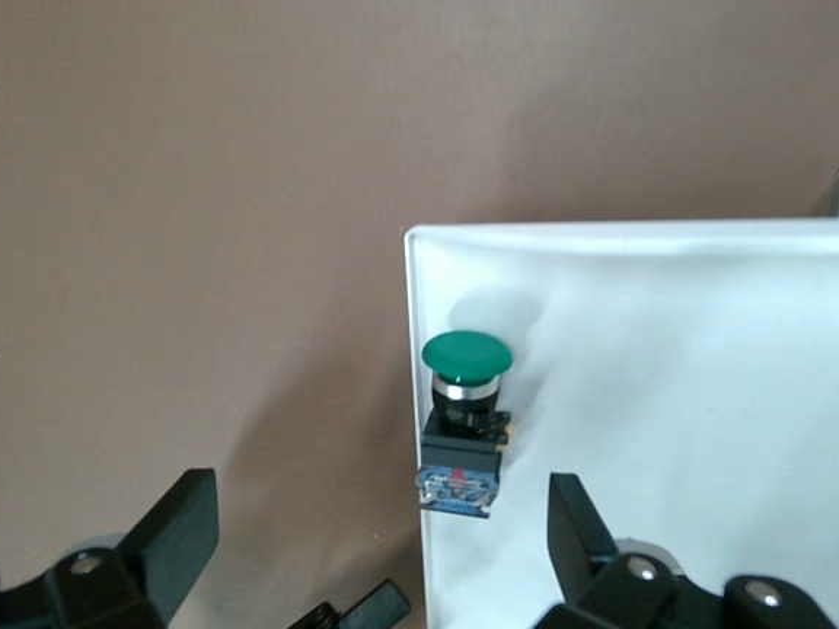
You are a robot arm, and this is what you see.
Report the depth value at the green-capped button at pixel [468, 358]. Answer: 235 millimeters from the camera.
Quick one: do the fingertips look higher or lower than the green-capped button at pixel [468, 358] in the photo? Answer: The fingertips are lower in the photo.
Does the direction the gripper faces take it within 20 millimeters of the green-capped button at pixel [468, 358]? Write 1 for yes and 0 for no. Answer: 0
